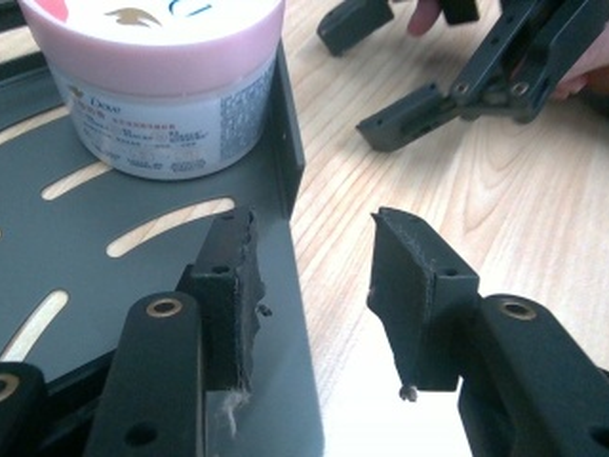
Given 5.9 in, is the point at [539, 343] nearer the camera than that? (yes/no)
=> yes
What is the distance between the camera and the point at [493, 193] (inches)? Reply in plain English.
=> In this image, the depth of the point at [493, 193] is roughly 8.4 in.
what is distance of the point at [490, 292] to the camera
Answer in inches. Reply in plain English.
=> The distance between the lens and the point at [490, 292] is 7.3 in.
How far from the camera would you say the point at [136, 351] is (inches)? Reply in plain English.
=> Relative to the camera, the point at [136, 351] sits at a depth of 2.4 in.
Check which of the point at [189, 296] and the point at [19, 105] is farther from the camera. Reply in plain English.
=> Of the two, the point at [189, 296] and the point at [19, 105], the farther is the point at [19, 105].
How far into the scene is the point at [314, 153], counting from the camera (inches)? Reply in plain English.
=> The point at [314, 153] sits 8.2 in from the camera.
If you measured straight from the point at [19, 105] to the point at [189, 296] with a ruler, what would you get (inches)? Reply in plain English.
=> The vector from the point at [19, 105] to the point at [189, 296] has a length of 6.9 in.
